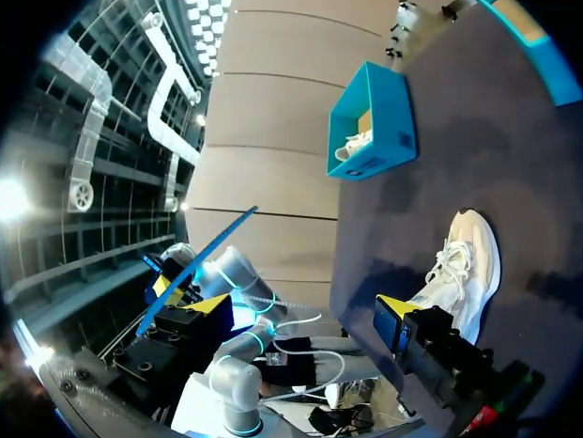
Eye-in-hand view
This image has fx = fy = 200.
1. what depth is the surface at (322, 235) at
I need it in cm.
181 centimetres.
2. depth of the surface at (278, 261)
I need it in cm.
191 centimetres.
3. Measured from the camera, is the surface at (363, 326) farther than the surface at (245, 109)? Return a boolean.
False
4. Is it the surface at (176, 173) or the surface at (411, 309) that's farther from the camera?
The surface at (176, 173).
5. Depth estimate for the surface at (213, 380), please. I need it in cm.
33 centimetres.
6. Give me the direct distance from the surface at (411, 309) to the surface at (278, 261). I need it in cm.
189 centimetres.
